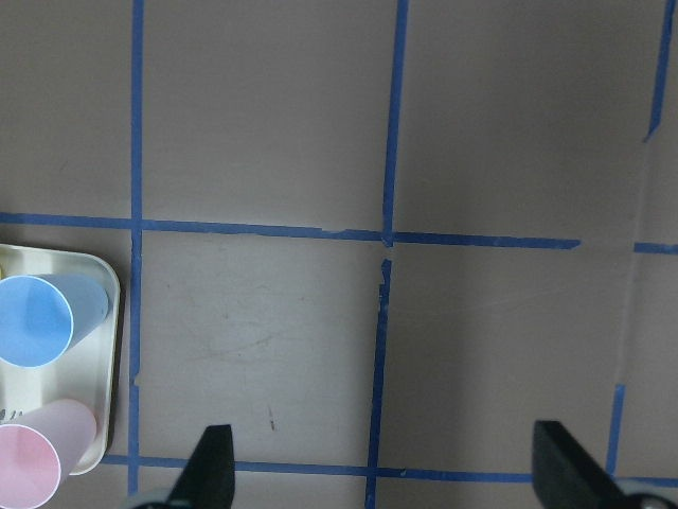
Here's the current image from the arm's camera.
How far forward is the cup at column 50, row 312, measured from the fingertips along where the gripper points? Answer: Approximately 29.4 cm
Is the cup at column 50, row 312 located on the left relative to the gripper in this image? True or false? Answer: True
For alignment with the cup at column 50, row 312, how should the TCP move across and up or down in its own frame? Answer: 28.7 cm left, 2.8 cm down
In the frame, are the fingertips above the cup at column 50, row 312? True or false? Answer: False
